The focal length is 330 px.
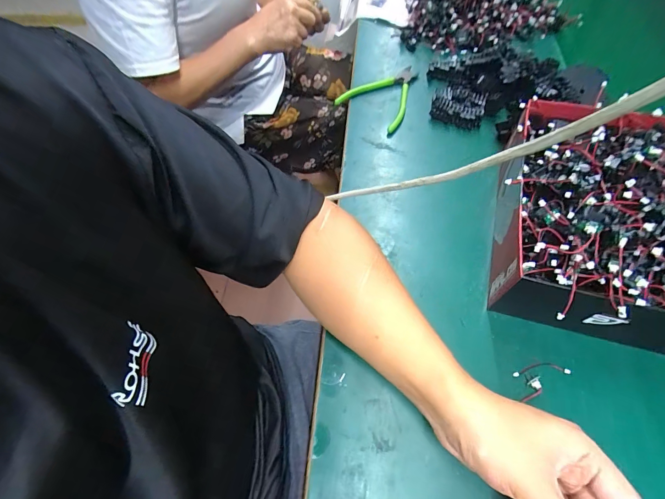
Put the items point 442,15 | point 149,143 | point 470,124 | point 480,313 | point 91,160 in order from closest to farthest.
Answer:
point 91,160 < point 149,143 < point 480,313 < point 470,124 < point 442,15

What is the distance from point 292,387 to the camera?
48.2 centimetres

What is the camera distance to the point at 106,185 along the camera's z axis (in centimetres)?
20.1

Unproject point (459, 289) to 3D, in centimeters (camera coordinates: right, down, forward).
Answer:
(14.5, 4.6, 38.1)

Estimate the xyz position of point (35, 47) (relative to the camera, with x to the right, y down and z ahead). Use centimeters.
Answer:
(-15.8, -10.8, 17.8)

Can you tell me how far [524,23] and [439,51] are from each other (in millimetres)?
142

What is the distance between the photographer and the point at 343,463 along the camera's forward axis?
306 mm

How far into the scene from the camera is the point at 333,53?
774mm

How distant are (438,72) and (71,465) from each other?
617 mm

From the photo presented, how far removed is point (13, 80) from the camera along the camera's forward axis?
0.165 metres

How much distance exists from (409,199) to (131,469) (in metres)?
0.377

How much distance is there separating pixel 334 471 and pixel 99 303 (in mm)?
244

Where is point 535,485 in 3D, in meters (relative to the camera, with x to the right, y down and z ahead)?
(0.134, 0.155, 0.219)

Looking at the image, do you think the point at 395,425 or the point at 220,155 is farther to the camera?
the point at 395,425

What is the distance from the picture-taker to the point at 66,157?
0.185m

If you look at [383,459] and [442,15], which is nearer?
[383,459]

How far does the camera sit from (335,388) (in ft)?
1.109

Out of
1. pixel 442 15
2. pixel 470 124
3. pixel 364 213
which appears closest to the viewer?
pixel 364 213

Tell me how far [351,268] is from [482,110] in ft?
1.108

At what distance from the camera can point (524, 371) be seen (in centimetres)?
33.1

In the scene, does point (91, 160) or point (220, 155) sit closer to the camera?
point (91, 160)

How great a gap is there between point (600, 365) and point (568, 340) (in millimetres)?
32

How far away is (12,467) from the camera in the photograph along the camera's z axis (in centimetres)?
16.0
